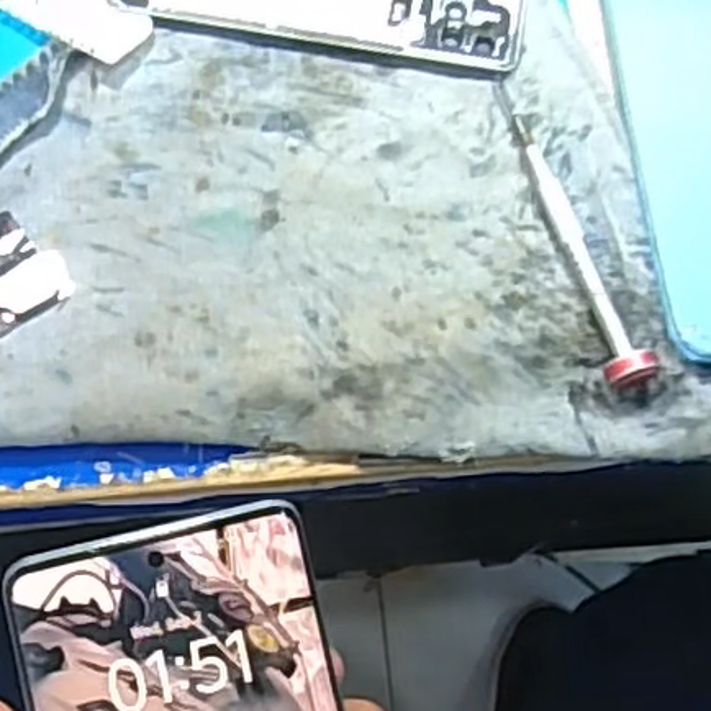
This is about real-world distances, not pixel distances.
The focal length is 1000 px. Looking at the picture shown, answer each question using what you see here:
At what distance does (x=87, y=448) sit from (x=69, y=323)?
4.4 centimetres

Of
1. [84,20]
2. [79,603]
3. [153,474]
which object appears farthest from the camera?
[84,20]

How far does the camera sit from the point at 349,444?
1.117 ft

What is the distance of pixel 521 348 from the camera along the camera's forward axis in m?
0.352

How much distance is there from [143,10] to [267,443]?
7.02 inches

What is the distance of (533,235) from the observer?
14.44 inches

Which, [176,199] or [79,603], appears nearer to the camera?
[79,603]

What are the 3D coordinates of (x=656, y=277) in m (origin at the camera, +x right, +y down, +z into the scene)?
(0.102, -0.027, 0.362)

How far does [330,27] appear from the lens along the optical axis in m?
0.385

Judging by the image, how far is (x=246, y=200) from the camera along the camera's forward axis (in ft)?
1.193

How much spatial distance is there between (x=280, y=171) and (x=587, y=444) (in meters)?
0.144

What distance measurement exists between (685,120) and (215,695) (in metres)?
0.266

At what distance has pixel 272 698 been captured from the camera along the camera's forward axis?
247 millimetres

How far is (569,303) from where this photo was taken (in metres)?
0.359

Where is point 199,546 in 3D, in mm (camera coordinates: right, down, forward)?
(-39, 47, 245)

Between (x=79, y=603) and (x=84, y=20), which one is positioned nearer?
(x=79, y=603)

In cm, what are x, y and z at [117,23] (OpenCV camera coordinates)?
(-9.3, -12.9, 37.8)

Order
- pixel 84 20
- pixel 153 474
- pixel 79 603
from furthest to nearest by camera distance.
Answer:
pixel 84 20, pixel 153 474, pixel 79 603

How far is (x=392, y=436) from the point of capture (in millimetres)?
342

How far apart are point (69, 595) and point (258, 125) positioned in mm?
203

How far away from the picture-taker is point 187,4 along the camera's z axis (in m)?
0.384

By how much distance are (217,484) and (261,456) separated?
0.018 m
